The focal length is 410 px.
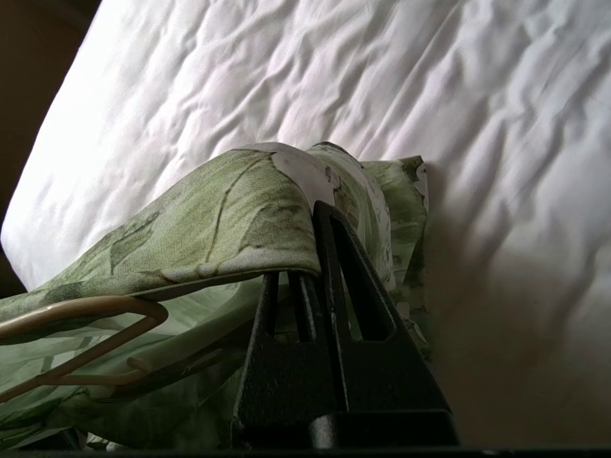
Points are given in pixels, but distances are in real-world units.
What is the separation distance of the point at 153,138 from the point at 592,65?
46.7cm

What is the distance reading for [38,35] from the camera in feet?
4.05

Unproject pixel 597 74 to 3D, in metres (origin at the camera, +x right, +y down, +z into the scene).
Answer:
(0.215, -0.114, 0.313)

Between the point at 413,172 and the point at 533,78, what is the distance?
116 mm

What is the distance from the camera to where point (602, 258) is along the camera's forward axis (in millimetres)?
295

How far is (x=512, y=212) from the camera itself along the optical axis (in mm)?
328

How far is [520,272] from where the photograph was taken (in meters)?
0.32

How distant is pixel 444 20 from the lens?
0.38m

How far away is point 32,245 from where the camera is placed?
24.39 inches

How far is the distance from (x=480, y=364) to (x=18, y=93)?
1.48m

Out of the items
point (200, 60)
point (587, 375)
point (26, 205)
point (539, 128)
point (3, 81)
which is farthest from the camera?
point (3, 81)

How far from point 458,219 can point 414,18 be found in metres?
0.20

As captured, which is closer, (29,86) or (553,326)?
(553,326)

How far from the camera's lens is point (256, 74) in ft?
1.53

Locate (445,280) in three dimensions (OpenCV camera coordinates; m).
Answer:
(0.113, 0.042, 0.341)

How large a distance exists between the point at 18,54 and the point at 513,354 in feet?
4.96

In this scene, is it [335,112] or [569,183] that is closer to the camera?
[569,183]

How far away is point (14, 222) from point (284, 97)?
0.53 m

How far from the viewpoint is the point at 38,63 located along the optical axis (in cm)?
124.9

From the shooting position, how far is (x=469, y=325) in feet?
1.07

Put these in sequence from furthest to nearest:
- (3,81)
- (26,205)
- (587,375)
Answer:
(3,81) → (26,205) → (587,375)

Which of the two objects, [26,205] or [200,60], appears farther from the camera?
[26,205]

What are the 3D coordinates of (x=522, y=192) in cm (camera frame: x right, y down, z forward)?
(16.7, -2.8, 32.7)
